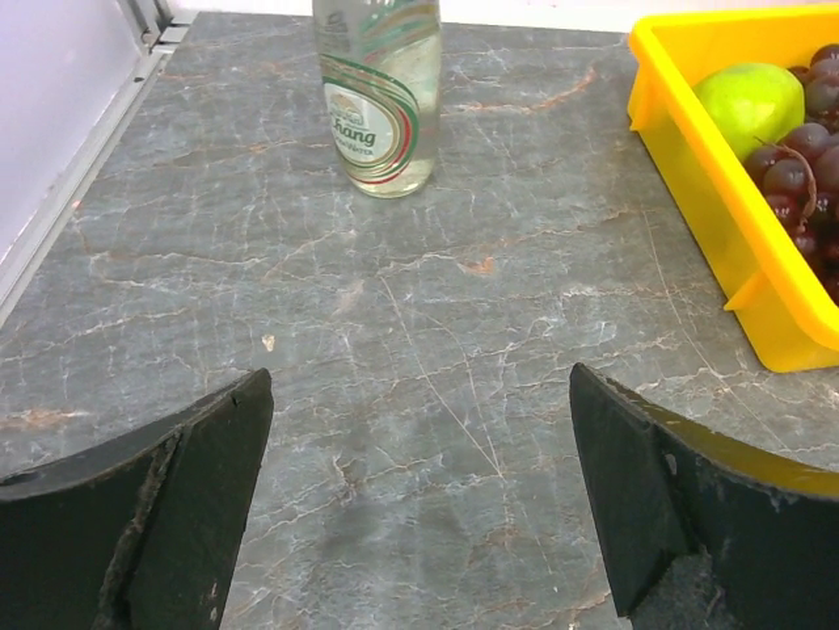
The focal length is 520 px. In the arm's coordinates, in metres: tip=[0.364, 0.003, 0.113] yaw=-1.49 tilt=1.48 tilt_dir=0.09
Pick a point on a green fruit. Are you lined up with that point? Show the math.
Green fruit: pixel (753, 101)
Where the gripper would land if lowered straight down: (425, 488)
Offset right in the picture ≈ 0.184 m
Offset up in the picture ≈ 0.191 m
Picture right, in the arm's axes = (cos(yaw), sin(yaw)) = (cos(-1.49), sin(-1.49)) = (0.081, -0.997)
Picture up, in the arm's axes = (-sin(yaw), cos(yaw)) = (0.997, 0.081)
Move = offset right × picture right + offset up × picture up = 0.184 × (0.081, -0.997) + 0.191 × (0.997, 0.081) = (0.205, -0.168) m
Target = tip + move = (0.364, 0.003) + (0.205, -0.168) = (0.569, -0.165) m
Distance to move = √(0.205² + (-0.168)²) = 0.265 m
Lined up (within 0.02 m)? 0.265 ≥ 0.02, so no
